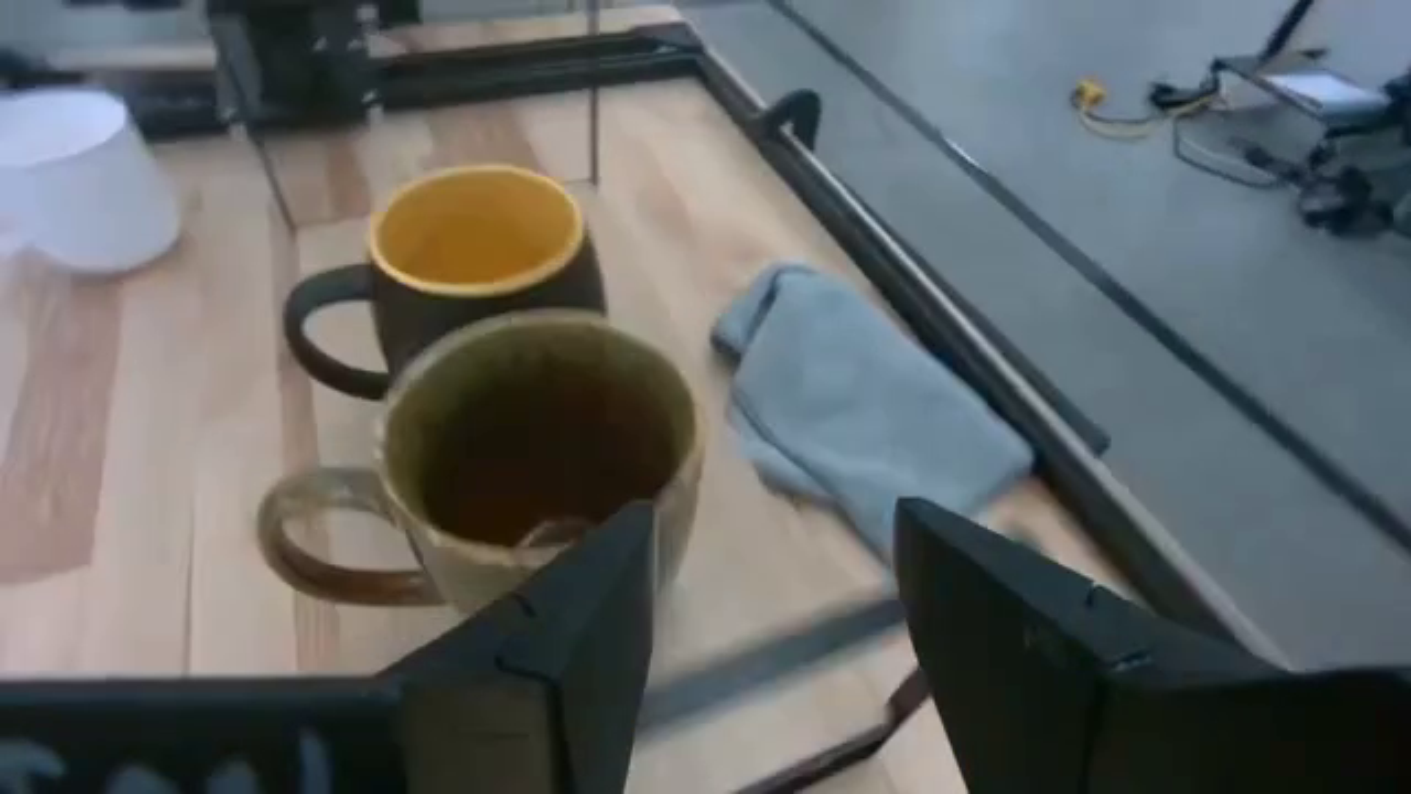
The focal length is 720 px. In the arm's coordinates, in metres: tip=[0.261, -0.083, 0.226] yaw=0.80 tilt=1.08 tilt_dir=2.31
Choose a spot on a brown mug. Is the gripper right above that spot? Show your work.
Brown mug: pixel (541, 477)
Going straight down, the gripper lands: below the picture
Gap right in the picture: about -0.062 m
Gap up in the picture: about 0.110 m
Picture right, in the arm's axes = (cos(yaw), sin(yaw)) = (cos(0.80), sin(0.80)) = (0.697, 0.717)
Picture up, in the arm's axes = (-sin(yaw), cos(yaw)) = (-0.717, 0.697)
Move = gap right * picture right + gap up * picture up = -0.062 * (0.697, 0.717) + 0.110 * (-0.717, 0.697) = (-0.122, 0.032) m
Goal = tip + move = (0.261, -0.083) + (-0.122, 0.032) = (0.139, -0.051) m
Length of the move = sqrt((-0.122)^2 + 0.032^2) = 0.126 m
Lined up (within 0.02 m)? 0.126 >= 0.02, so no
